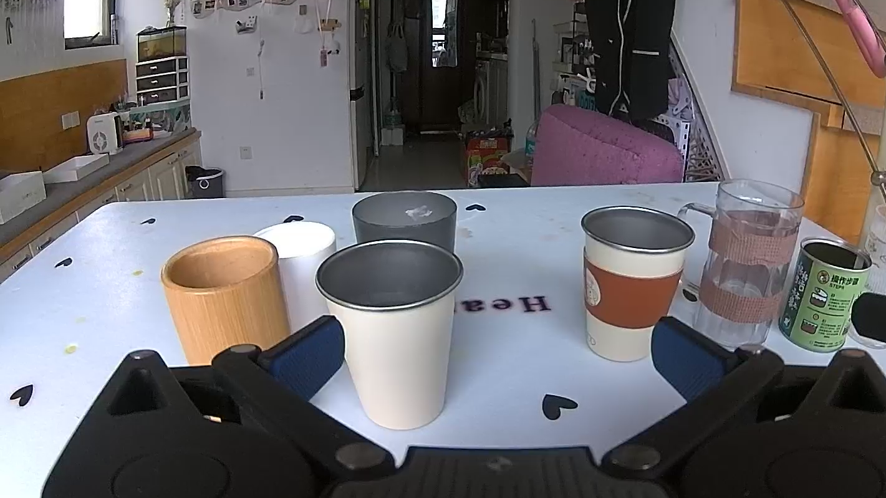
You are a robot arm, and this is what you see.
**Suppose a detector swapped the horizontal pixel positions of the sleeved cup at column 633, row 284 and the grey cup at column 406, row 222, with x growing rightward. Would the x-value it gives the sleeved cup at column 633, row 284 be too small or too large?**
Too small

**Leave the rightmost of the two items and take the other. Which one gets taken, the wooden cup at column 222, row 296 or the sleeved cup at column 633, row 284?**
The wooden cup

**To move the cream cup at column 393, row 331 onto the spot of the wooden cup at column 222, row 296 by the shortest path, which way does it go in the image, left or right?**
Left

